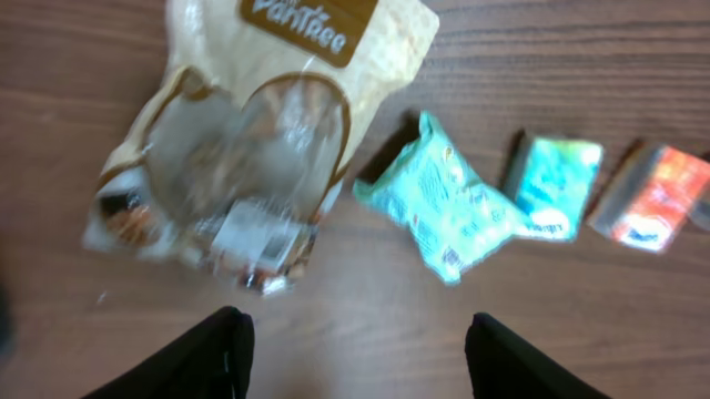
Which side of the image would the orange-red packet near (655,192) move toward on its way to the teal packet near (417,183), the left or the right? left
If we drive the gripper forward 10in, do the fingertips go past the point where they'd be even with the orange-red packet near (655,192)? Reply YES or NO. YES
